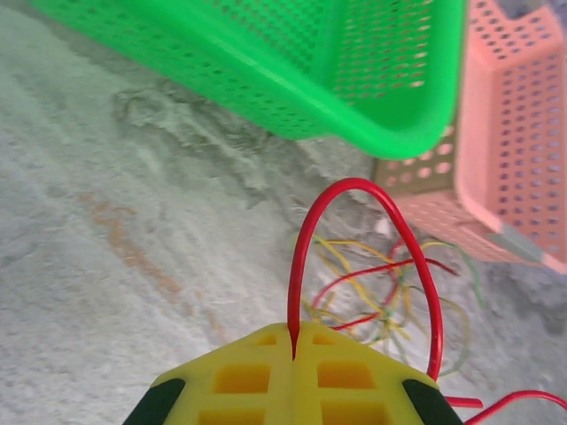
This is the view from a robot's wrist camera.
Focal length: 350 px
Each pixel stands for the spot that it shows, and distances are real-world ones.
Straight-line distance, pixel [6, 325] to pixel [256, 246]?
13.1 centimetres
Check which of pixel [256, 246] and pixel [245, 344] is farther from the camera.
pixel [256, 246]
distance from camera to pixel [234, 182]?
22.4 centimetres
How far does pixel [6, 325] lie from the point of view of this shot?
15.1 centimetres
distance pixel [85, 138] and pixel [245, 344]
15.3 centimetres
